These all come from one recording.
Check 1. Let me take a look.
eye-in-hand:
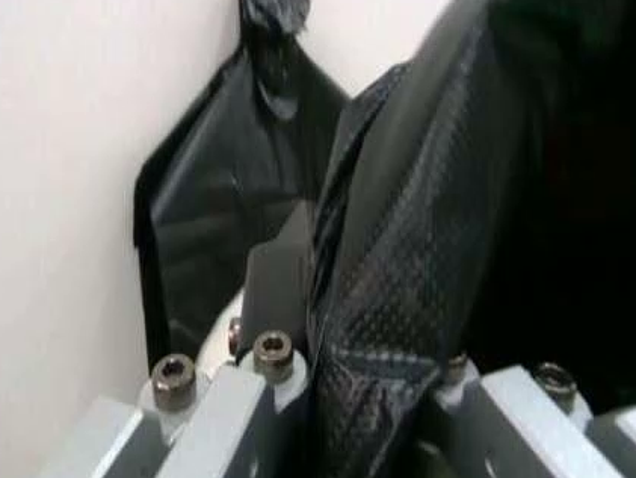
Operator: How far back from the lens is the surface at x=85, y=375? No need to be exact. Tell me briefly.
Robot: I'd estimate 391 mm.
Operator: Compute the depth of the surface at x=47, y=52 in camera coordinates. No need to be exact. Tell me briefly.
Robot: The camera is 374 mm from the surface at x=47, y=52.
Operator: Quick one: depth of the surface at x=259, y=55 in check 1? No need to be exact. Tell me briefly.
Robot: 472 mm.
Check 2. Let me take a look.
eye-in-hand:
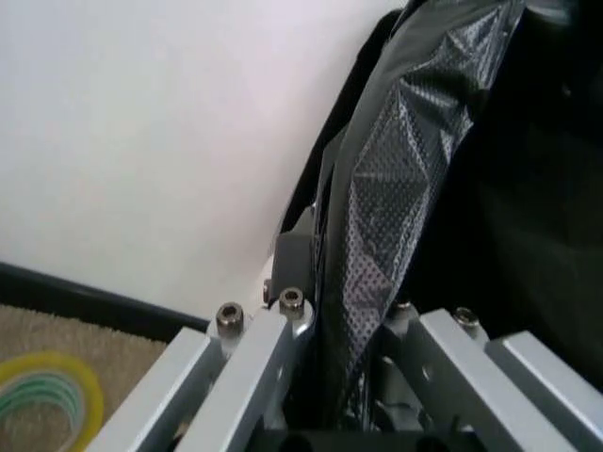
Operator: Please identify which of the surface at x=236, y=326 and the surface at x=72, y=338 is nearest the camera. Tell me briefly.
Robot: Going with the surface at x=236, y=326.
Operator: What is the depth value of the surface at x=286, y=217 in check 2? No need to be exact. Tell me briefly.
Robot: 444 mm from the camera.
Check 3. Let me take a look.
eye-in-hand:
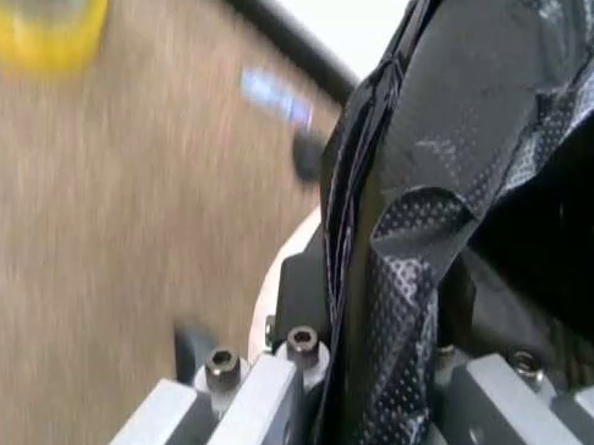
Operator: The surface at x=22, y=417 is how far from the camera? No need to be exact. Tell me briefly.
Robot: Depth: 310 mm.
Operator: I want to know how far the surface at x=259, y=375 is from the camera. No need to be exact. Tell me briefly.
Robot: That's 81 mm.
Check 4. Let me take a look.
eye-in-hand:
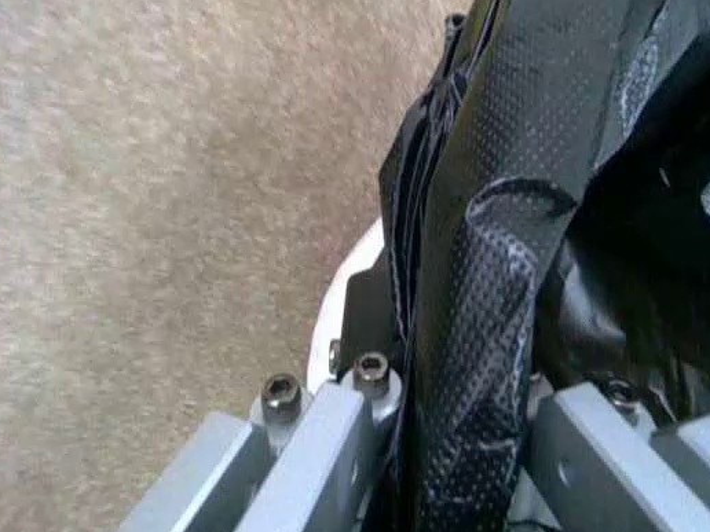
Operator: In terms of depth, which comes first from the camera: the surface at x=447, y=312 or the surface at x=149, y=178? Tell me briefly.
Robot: the surface at x=447, y=312
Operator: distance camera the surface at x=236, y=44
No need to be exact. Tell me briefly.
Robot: Maybe 307 mm.
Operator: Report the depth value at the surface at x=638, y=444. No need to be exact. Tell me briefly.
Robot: Approximately 70 mm.
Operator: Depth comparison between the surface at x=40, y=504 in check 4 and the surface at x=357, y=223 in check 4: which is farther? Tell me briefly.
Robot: The surface at x=357, y=223 in check 4, I'd say.
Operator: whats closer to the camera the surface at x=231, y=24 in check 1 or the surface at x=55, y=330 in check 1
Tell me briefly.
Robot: It's the surface at x=55, y=330 in check 1.
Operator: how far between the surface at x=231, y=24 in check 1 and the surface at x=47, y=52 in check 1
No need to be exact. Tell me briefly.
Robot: About 175 mm.
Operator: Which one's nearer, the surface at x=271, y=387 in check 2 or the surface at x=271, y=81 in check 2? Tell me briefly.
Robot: I'd say the surface at x=271, y=387 in check 2.
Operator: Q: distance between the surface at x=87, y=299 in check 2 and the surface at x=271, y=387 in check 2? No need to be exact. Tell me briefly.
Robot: That's roughly 450 mm.
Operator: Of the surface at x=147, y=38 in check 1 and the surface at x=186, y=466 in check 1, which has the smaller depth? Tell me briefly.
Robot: Closer: the surface at x=186, y=466 in check 1
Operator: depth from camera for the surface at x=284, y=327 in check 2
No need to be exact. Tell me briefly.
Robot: It's about 83 mm away.
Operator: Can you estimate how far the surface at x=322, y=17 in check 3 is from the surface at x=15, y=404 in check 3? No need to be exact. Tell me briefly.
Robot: Around 431 mm, point to point.
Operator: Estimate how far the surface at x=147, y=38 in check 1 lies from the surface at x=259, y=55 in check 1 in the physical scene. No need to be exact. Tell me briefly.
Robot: Estimated: 105 mm.
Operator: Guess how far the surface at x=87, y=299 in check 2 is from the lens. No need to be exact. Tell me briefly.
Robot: Close to 419 mm.
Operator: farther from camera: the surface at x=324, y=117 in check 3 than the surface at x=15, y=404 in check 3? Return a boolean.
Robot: True
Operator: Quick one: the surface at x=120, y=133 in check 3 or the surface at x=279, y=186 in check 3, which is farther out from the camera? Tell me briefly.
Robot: The surface at x=279, y=186 in check 3, I'd say.
